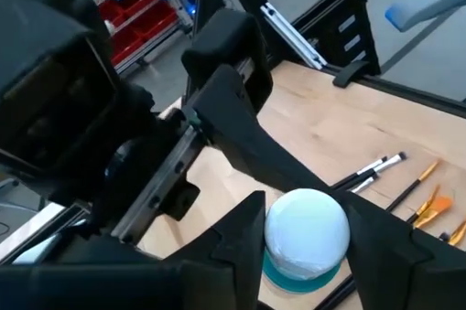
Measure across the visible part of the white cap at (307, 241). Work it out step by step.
Actual size ≈ 2.8 cm
Edges: (307, 188), (307, 279)
Size in the image = 279 - 188 = 91 px
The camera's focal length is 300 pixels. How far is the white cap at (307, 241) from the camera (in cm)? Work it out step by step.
Distance from the camera = focal length · actual size / size in the image = 300 · 2.8 / 91 = 9.2 cm
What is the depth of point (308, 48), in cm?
51.1
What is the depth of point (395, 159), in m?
0.32
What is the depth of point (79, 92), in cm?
11.0
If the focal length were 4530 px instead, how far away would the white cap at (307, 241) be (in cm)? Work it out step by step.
Distance from the camera = focal length · actual size / size in the image = 4530 · 2.8 / 91 = 139.4 cm
